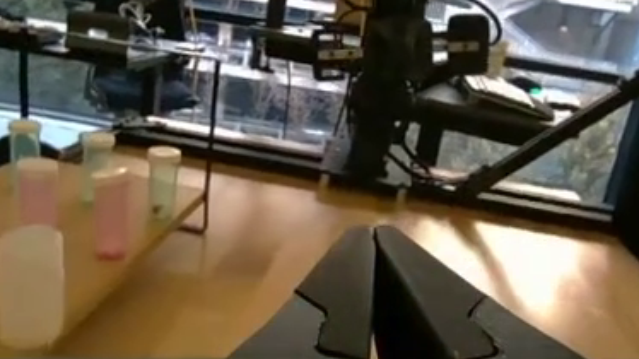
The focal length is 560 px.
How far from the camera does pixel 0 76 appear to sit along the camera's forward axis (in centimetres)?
340.9

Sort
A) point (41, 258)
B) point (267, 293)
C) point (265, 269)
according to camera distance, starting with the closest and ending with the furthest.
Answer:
point (41, 258)
point (267, 293)
point (265, 269)

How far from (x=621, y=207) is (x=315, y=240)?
447 mm

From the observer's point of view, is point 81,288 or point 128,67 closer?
point 81,288

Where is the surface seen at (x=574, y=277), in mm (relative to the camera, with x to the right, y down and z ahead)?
(279, 107, 604)

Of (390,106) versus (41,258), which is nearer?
(41,258)

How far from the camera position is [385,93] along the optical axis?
0.728 meters

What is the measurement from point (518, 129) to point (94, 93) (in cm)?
272.4

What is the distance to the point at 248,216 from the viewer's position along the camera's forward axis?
63.5 cm

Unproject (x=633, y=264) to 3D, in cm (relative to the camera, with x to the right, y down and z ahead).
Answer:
(37.9, 10.2, 66.7)

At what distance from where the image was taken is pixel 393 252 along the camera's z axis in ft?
0.296

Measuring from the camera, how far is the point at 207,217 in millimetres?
614

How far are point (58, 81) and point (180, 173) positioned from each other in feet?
9.869

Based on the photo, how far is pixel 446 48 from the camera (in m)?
0.595

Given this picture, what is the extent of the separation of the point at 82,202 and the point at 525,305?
16.59 inches

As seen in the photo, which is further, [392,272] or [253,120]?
[253,120]

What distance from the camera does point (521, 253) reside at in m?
0.650

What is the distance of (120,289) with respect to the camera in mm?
455

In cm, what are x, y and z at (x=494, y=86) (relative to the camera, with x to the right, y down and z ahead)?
(40.9, -21.8, 128.3)

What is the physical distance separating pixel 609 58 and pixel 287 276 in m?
3.126

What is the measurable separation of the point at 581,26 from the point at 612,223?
2.667 metres

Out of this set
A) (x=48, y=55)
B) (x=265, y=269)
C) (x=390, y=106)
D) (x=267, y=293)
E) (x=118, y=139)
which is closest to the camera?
(x=267, y=293)

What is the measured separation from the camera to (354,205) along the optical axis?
0.716 m
